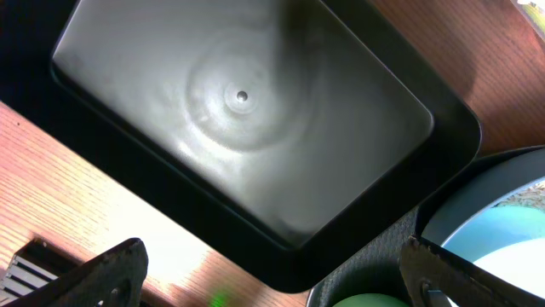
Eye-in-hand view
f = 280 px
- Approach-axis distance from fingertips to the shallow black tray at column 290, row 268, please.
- 10.1 cm
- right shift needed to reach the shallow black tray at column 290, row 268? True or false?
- true
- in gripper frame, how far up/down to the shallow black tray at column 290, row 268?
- down 12.1 cm
